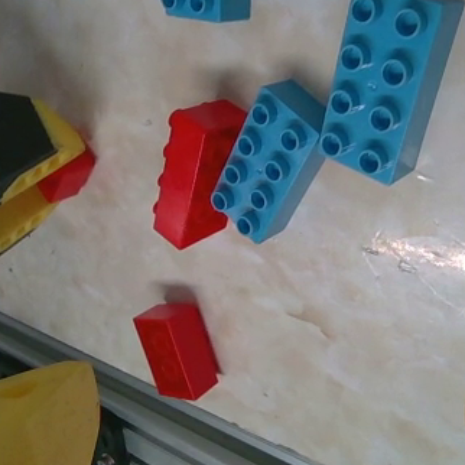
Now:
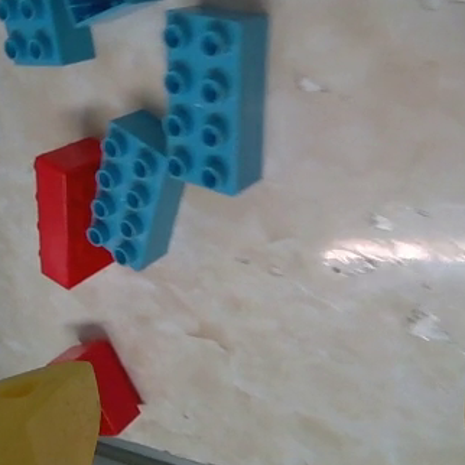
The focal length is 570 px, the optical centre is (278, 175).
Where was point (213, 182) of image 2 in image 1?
[373, 167]
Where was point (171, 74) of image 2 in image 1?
[350, 48]
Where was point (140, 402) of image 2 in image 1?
[219, 371]
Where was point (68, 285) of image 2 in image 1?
[181, 245]
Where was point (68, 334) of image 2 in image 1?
[154, 292]
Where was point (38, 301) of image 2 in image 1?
[128, 253]
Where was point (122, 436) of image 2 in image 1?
[193, 401]
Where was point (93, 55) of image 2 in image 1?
[247, 16]
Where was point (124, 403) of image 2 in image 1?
[203, 370]
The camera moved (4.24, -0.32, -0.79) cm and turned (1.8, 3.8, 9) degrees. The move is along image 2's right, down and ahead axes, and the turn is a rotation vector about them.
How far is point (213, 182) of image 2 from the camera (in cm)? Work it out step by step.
Same point in image 1: (373, 167)
Lens distortion: small
Corrected for the turn = (373, 167) rotated by (-1.8, -3.8, -9) degrees = (334, 173)
Shift in x = 334 - 213 = 121 px
Pixels from centre = 334 - 278 = 56 px
Depth = (focal length × move right - pixels from centre × move ahead) / shift = (570 × 4.24 - 56 × (-0.79)) / 121 = (2416.8 - (-44.24)) / 121 = 2461.04 / 121 = 20.3 cm
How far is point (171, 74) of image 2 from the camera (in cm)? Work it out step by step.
Same point in image 1: (350, 48)
Lens distortion: small
Corrected for the turn = (350, 48) rotated by (-1.8, -3.8, -9) degrees = (293, 61)
Shift in x = 293 - 171 = 122 px
Pixels from centre = 293 - 278 = 15 px
Depth = (focal length × move right - pixels from centre × move ahead) / shift = (570 × 4.24 - 15 × (-0.79)) / 122 = (2416.8 - (-11.85)) / 122 = 2428.65 / 122 = 19.9 cm
